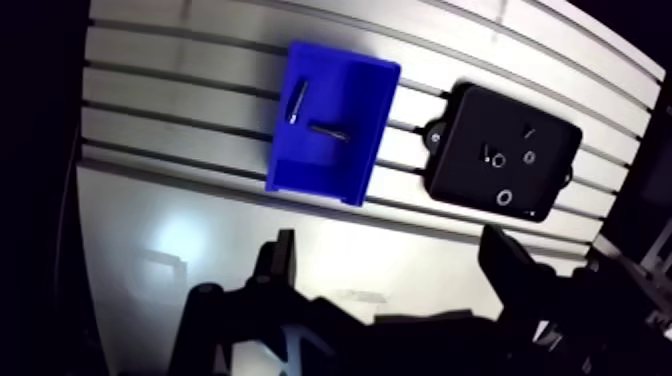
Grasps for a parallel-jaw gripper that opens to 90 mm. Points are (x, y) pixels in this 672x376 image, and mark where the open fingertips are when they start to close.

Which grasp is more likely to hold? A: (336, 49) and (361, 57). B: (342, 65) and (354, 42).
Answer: B

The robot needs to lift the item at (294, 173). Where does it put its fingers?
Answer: [[263, 117], [300, 106]]

